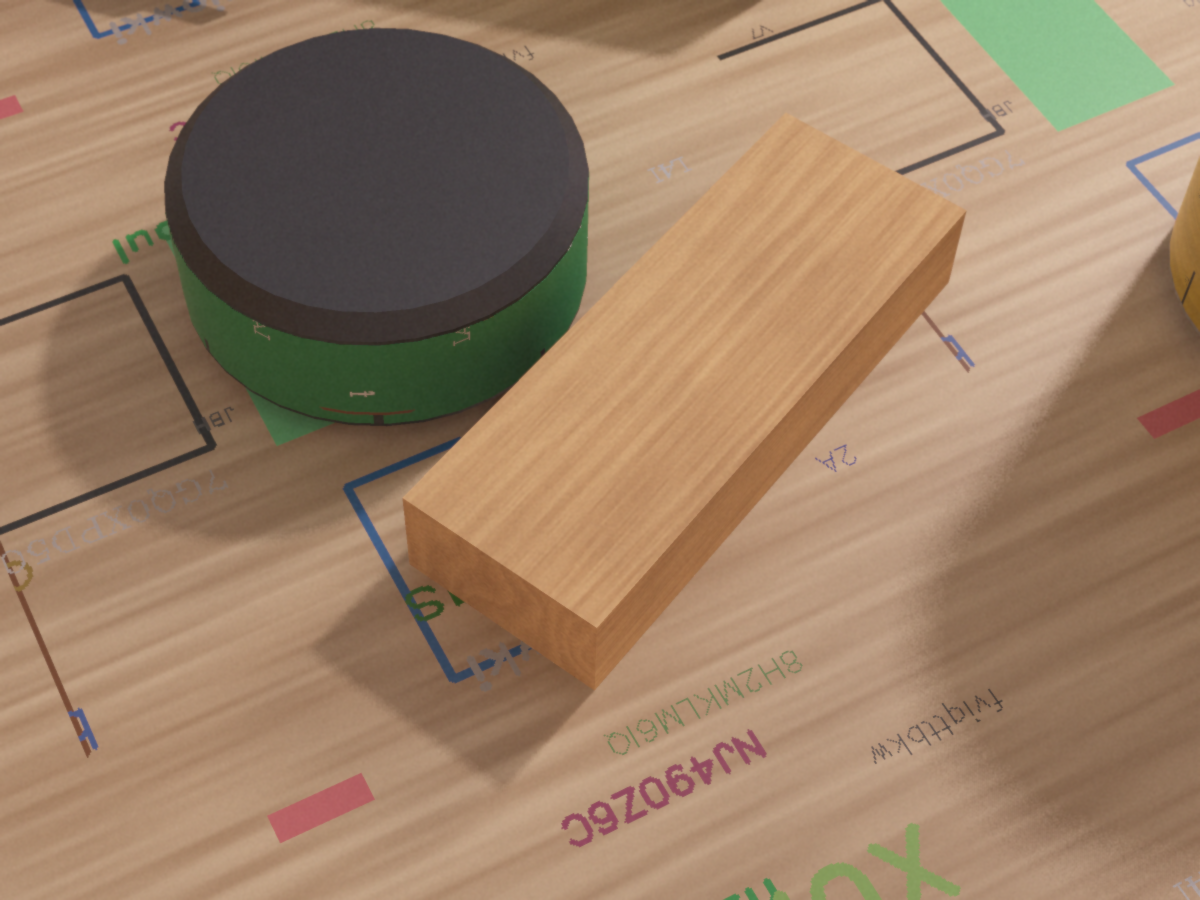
- depth reading for the can at (380, 225): 39.6 cm
- lens-to-spot at (726, 721) distance: 37.4 cm
- measured depth of the block at (681, 397): 38.8 cm
- closest to lens, the spot at (1140, 69) or the spot at (611, 483): the spot at (611, 483)
- the spot at (1155, 298) range from camera: 43.5 cm
